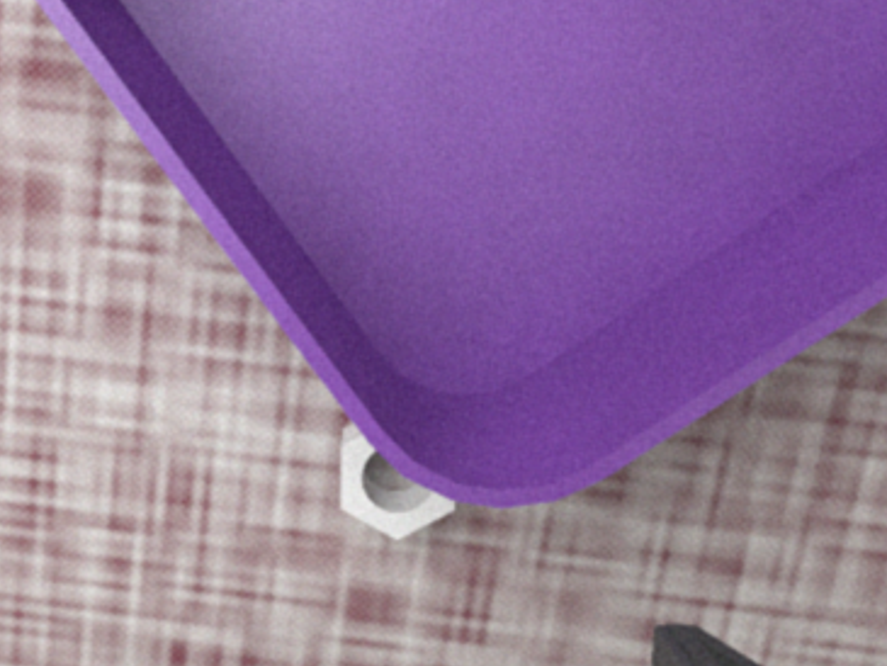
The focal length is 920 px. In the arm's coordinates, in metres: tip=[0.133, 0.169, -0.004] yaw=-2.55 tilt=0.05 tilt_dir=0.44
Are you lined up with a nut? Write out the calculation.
Nut: at (377, 499)
Where the gripper would land: (342, 446)
Gap right in the picture ≈ 0.008 m
Gap up in the picture ≈ -0.010 m
Picture right, in the arm's axes = (cos(yaw), sin(yaw)) = (cos(-2.55), sin(-2.55)) = (-0.830, -0.558)
Picture up, in the arm's axes = (-sin(yaw), cos(yaw)) = (0.558, -0.830)
Move = gap right × picture right + gap up × picture up = 0.008 × (-0.830, -0.558) + (-0.010) × (0.558, -0.830) = (-0.012, 0.004) m
New position = tip + move = (0.133, 0.169) + (-0.012, 0.004) = (0.121, 0.173) m
Length of the move = √((-0.012)² + 0.004²) = 0.013 m
Lined up (within 0.02 m)? 0.013 < 0.02, so yes
